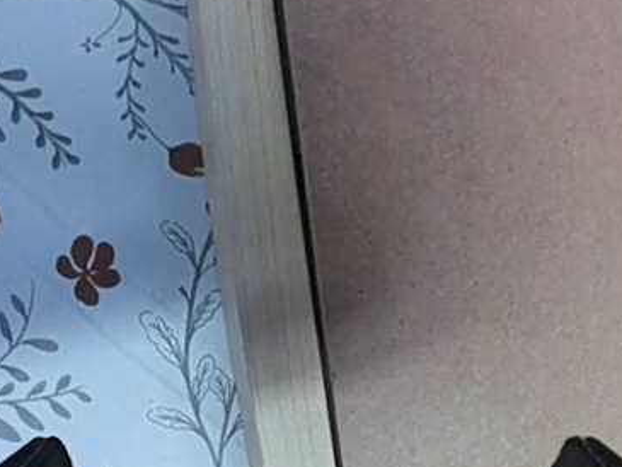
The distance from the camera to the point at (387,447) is 143 millimeters.
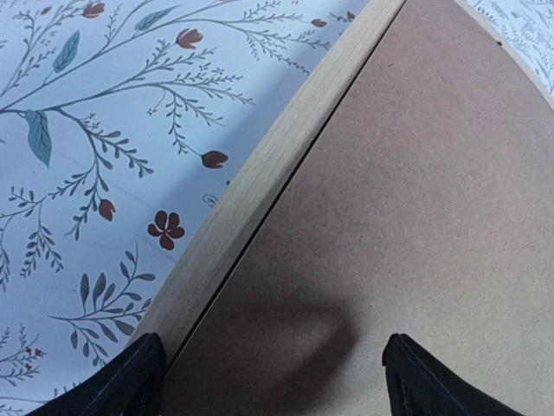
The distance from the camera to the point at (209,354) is 107 millimeters.
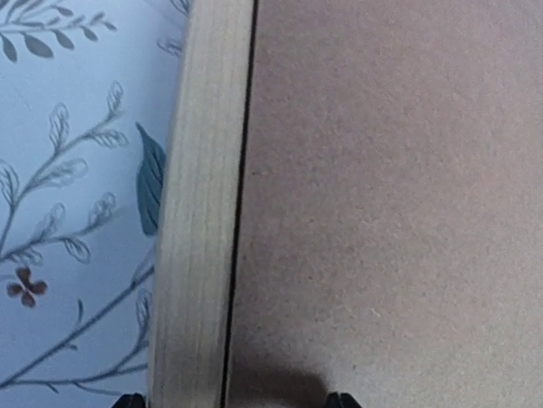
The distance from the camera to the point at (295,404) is 104 millimeters.
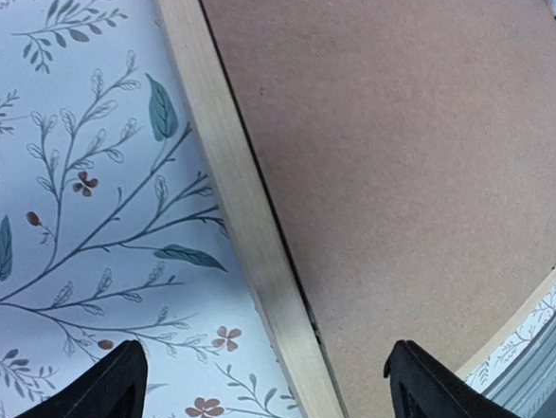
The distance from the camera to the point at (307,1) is 138 millimeters.
